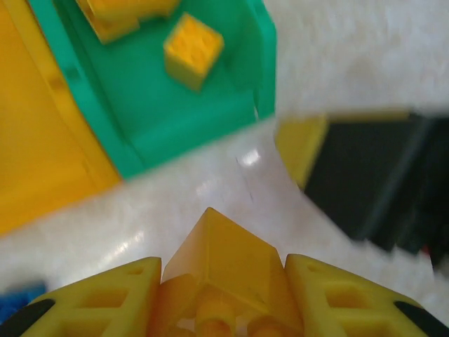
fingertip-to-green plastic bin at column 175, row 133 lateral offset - 3.1 cm left.
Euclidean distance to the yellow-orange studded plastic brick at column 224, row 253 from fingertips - 1.9 cm.
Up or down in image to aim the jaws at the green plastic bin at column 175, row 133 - Up.
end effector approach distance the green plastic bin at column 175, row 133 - 10.6 cm.
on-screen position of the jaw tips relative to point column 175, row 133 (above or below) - Below.
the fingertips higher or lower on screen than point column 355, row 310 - Higher.
